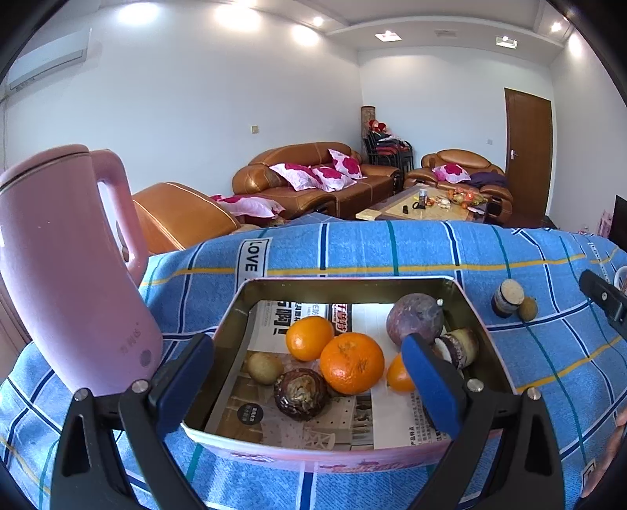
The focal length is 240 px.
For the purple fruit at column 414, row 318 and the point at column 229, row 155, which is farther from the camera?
the point at column 229, row 155
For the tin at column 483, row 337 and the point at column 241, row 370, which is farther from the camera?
the point at column 241, row 370
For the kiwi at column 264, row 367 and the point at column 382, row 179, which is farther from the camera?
the point at column 382, row 179
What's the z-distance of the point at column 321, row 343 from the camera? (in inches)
6.9 inches
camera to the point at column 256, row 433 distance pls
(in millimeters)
135 millimeters
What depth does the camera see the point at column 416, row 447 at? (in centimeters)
8.3 centimeters
